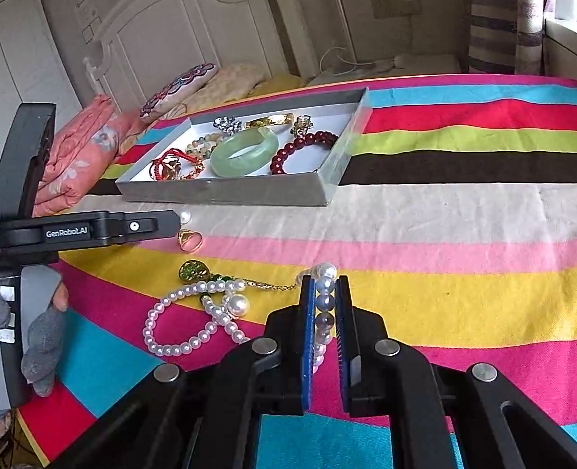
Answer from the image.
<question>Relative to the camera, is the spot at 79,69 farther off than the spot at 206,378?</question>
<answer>Yes</answer>
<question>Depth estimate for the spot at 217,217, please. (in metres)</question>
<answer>0.274 meters</answer>
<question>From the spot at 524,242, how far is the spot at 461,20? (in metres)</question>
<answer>1.038 meters</answer>
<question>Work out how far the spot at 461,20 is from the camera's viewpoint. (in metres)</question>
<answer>0.748 meters</answer>
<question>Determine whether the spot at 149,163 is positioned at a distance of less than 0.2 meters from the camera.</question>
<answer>No</answer>
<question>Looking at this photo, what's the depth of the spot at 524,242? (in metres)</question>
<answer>0.148 meters</answer>
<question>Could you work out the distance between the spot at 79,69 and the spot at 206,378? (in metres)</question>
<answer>2.488 meters</answer>
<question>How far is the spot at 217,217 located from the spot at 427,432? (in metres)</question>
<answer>0.250 meters</answer>
